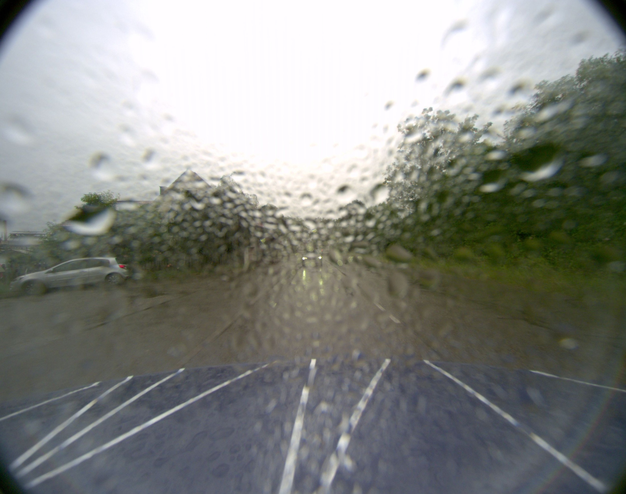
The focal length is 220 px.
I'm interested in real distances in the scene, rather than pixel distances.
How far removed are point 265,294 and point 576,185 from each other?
39.8ft

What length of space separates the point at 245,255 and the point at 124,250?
822 cm

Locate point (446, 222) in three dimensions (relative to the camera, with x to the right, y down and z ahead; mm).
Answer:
(9053, -1887, 15086)

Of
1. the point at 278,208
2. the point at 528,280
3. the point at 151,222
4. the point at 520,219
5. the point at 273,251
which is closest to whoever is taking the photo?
the point at 528,280

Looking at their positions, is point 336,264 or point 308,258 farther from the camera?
point 336,264

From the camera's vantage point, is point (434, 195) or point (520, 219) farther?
point (434, 195)

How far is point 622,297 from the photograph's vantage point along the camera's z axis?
5212 mm

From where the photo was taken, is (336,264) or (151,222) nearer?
(151,222)

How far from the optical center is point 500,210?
35.2 feet

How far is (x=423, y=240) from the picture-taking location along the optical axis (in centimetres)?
1766

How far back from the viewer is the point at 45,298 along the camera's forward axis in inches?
368

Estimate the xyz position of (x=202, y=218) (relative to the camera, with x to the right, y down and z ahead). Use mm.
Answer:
(-7769, -2166, 15217)

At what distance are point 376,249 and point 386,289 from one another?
21043 mm

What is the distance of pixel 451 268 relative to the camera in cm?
1130

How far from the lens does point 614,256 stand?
598 centimetres

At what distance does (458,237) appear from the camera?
13098mm

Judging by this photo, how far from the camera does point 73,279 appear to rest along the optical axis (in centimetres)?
1015

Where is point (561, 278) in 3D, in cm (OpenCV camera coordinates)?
(706, 83, 627)

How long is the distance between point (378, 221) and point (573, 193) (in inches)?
732

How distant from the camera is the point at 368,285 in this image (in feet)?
30.6

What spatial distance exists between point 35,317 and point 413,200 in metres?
23.2

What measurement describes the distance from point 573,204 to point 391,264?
36.2 feet

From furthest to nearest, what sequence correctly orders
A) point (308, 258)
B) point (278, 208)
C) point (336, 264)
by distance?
point (278, 208)
point (336, 264)
point (308, 258)
